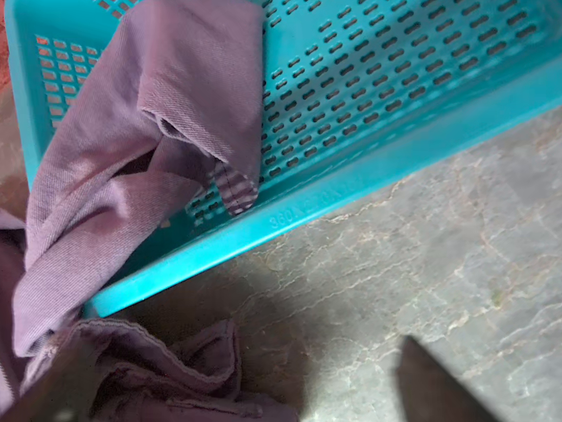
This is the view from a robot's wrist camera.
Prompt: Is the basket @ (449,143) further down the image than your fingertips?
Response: No.

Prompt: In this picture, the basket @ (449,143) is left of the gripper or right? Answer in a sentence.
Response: With respect to the fingers, the basket @ (449,143) is located on the right.

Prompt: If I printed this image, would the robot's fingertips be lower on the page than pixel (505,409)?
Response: No.

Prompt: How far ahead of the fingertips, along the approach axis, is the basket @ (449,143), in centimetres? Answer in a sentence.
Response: Measured along the approach axis, the fingertips are short of the basket @ (449,143) by 4.6 cm.

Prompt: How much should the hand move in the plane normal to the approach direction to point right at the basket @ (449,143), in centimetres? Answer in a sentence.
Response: In the end effector's frame, pointing the fingers straight at the basket @ (449,143) calls for a shift of 7.2 cm to the right and 3.9 cm up.

